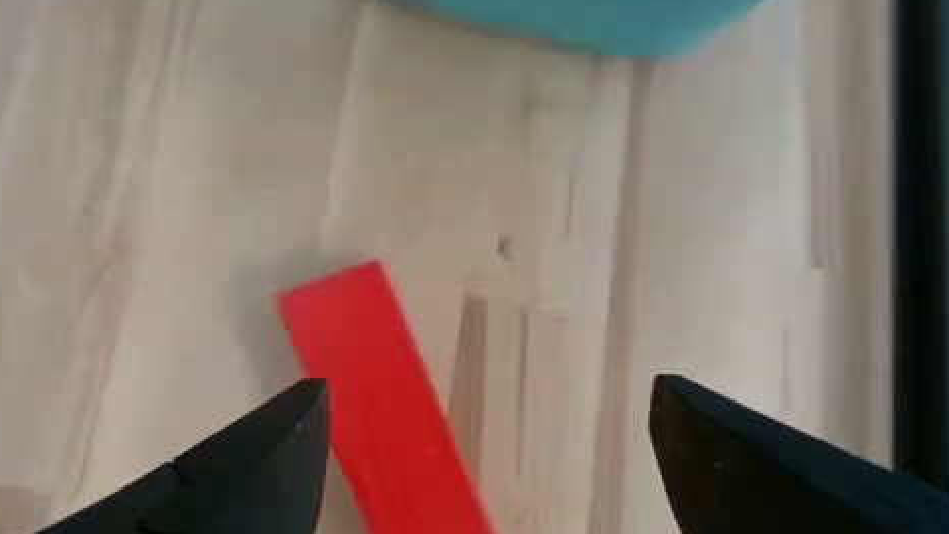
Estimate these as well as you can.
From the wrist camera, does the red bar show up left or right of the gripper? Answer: Left
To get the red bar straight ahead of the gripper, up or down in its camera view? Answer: Down
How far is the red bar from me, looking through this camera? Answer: 6.5 inches
